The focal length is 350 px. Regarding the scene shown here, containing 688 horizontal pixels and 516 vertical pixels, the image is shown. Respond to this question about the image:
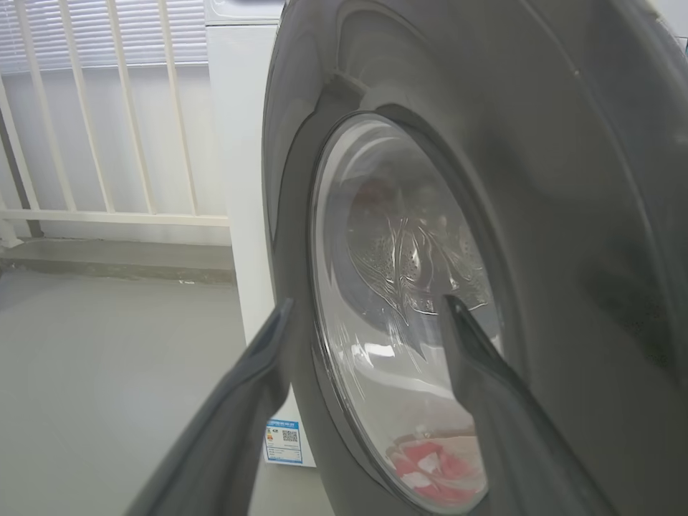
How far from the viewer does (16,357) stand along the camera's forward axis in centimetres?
102.8

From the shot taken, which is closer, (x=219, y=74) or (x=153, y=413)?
(x=219, y=74)

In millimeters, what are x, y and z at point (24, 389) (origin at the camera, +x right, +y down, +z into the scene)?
(-802, 330, 903)

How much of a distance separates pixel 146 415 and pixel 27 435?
0.796ft

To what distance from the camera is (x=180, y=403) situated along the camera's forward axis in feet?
2.778

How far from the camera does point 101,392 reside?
0.890m

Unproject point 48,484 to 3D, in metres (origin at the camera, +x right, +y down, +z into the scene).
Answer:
(-0.548, 0.420, 0.662)

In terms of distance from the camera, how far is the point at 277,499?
618 mm

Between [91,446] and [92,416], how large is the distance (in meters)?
0.096

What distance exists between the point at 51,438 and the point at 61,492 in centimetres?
16.2

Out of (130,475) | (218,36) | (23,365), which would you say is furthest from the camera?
(23,365)

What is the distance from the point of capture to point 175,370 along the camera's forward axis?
36.83 inches

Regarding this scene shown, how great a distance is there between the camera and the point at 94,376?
944 millimetres

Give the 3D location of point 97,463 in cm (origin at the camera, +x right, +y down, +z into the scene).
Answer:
(-48.0, 40.0, 70.2)

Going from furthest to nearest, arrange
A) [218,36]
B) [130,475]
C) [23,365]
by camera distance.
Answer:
[23,365], [130,475], [218,36]

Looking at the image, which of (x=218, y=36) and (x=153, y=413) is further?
(x=153, y=413)

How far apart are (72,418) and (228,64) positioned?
0.859 m

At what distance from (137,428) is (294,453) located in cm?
38.9

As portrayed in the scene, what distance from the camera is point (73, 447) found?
73.9 cm

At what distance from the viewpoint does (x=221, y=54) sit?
1.297ft

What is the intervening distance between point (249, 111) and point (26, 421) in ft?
2.946

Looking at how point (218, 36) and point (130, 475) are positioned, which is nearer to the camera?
point (218, 36)

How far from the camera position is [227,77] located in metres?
0.403
